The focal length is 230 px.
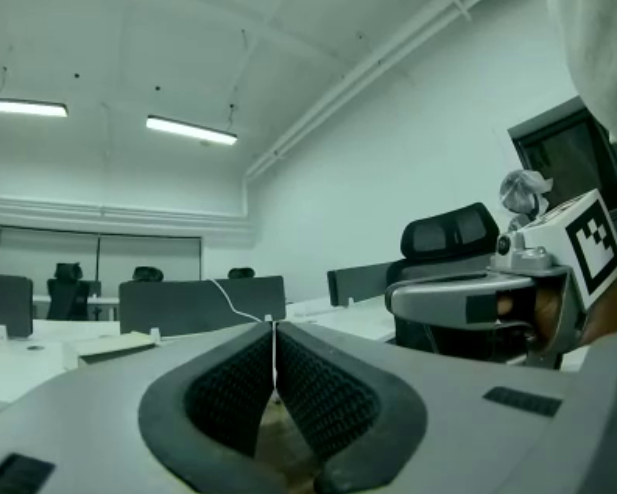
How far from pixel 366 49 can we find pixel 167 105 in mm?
2780

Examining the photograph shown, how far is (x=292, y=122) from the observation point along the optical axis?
3.511m

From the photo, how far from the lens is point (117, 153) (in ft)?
9.531

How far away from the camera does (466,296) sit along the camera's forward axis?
6.10 inches

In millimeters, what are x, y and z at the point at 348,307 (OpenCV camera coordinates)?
(253, 386, 1507)

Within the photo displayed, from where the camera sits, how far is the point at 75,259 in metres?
2.661

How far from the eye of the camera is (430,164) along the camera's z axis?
2.056 m

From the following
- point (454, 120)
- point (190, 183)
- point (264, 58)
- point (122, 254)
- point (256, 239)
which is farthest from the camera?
point (256, 239)

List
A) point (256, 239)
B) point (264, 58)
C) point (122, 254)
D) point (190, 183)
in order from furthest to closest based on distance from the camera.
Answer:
1. point (256, 239)
2. point (190, 183)
3. point (122, 254)
4. point (264, 58)

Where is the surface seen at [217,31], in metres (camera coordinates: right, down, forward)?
(-0.881, -2.210, 1.701)

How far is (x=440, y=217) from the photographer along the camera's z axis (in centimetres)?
89.8

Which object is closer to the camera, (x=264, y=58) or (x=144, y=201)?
(x=264, y=58)

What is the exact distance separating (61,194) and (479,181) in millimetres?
5179

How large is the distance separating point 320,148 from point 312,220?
1.039 metres

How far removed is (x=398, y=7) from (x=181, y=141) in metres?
3.597

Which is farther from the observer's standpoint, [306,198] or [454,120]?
[306,198]

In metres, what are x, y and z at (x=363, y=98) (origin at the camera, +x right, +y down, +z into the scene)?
(0.735, -1.792, 2.557)

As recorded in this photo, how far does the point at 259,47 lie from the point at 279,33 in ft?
1.106

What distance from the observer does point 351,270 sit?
1612mm

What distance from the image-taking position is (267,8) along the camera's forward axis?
61.55 inches

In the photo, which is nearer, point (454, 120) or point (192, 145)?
point (454, 120)

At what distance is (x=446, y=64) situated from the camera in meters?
1.752

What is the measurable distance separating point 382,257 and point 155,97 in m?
3.529
